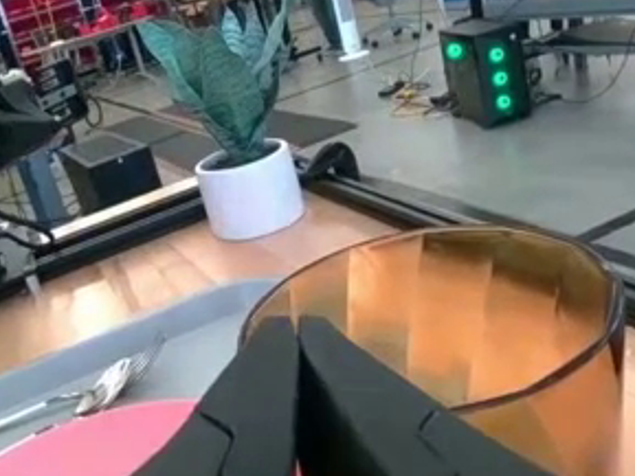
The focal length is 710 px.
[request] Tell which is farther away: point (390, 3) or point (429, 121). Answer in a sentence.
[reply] Point (390, 3) is further.
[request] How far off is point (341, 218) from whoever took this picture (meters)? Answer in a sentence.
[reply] The depth is 0.70 metres.
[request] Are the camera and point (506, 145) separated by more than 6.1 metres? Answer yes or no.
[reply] no
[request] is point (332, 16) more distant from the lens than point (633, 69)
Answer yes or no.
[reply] yes
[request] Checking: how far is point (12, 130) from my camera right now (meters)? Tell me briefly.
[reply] 0.55 metres.
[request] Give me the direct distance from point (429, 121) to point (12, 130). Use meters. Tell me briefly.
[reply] Approximately 3.68 metres.
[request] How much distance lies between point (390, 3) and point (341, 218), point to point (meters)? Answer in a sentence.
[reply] I'd say 5.21 metres.
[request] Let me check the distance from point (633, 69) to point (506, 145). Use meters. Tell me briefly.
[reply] Straight line: 1.10 metres.
